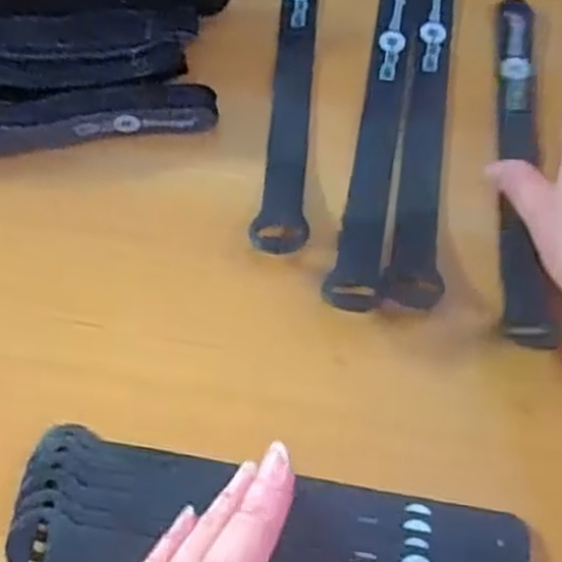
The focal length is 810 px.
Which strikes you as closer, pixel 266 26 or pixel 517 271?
pixel 517 271

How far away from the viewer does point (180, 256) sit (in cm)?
38.6

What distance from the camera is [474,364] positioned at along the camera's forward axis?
0.36 metres

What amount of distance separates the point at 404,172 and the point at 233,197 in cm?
8.5

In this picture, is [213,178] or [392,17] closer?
[213,178]

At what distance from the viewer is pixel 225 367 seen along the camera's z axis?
0.37 metres

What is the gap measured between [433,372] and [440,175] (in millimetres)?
99

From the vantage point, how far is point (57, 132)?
0.39m

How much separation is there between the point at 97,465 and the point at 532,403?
0.603 feet

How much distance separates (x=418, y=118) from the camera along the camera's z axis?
1.346ft

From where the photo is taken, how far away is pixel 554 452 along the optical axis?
340 mm

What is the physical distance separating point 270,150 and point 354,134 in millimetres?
44

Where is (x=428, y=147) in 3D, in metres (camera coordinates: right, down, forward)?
(0.073, -0.067, 0.403)

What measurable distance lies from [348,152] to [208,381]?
13.1 cm

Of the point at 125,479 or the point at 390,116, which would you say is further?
the point at 390,116

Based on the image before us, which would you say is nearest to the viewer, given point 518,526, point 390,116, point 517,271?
point 518,526

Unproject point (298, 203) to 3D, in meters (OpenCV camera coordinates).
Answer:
(0.008, -0.037, 0.384)

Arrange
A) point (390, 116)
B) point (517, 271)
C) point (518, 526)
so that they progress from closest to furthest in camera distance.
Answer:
point (518, 526) → point (517, 271) → point (390, 116)

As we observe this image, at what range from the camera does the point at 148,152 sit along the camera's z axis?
39.3 centimetres

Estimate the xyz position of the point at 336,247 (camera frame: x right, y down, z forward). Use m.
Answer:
(0.026, -0.015, 0.377)

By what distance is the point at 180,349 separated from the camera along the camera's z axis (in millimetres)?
375

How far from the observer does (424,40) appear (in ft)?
1.41

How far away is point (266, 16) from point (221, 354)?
0.19 meters
